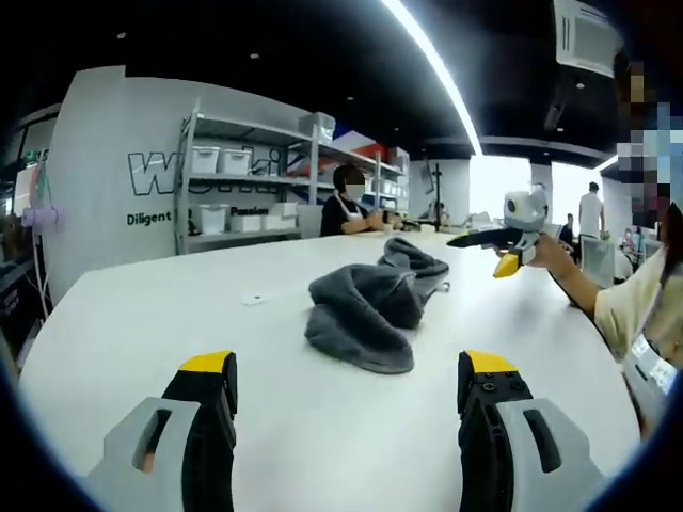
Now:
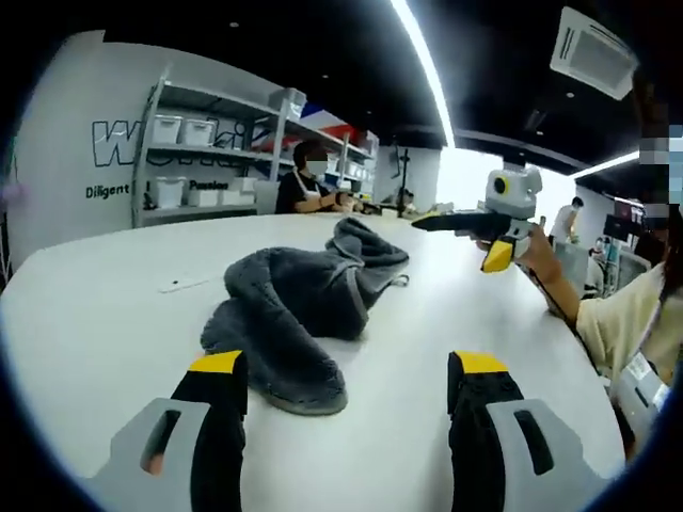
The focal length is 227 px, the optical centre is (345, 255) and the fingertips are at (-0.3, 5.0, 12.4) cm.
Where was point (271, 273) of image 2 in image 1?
[354, 282]
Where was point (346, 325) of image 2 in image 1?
[409, 317]
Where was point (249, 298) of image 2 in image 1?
[339, 300]
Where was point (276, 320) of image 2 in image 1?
[364, 313]
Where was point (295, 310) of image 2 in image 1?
[374, 306]
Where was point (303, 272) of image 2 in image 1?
[375, 281]
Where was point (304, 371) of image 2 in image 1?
[384, 345]
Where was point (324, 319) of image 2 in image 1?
[393, 313]
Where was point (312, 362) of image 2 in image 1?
[390, 338]
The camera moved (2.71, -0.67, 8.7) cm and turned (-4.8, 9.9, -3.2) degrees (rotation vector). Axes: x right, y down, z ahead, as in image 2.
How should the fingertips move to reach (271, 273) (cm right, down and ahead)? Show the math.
In image 1: (354, 282)
Lens distortion: small
Without the rotation = (354, 282) rotated by (4.8, -9.9, 3.2) degrees = (314, 262)
Disparity in x = 314 - 271 = 43 px
Pixels from centre = 314 - 345 = -31 px
Depth = (focal length * move right - pixels from centre * move ahead) / disparity = (227 * 2.71 - (-31) * 8.7) / 43 = (615.17 - (-269.7)) / 43 = 884.87 / 43 = 20.6 cm
Right of the camera ~ -7.0 cm
Down from the camera ~ 1.7 cm
From the fingertips = (right, down, depth) - fingertips = (-7.0, 1.7, 20.6) - (-0.3, 5.0, 12.4) = (-6.7, -3.3, 8.2) cm
Between the fingers? no
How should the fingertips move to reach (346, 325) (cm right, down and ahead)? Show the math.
In image 1: (409, 317)
Lens distortion: too large to triangulate
Depth by eye ~ 21.4 cm
Right of the camera ~ 0.1 cm
Down from the camera ~ 6.9 cm
From the fingertips = (right, down, depth) - fingertips = (0.1, 6.9, 21.4) - (-0.3, 5.0, 12.4) = (0.4, 1.9, 9.0) cm
Between the fingers? no
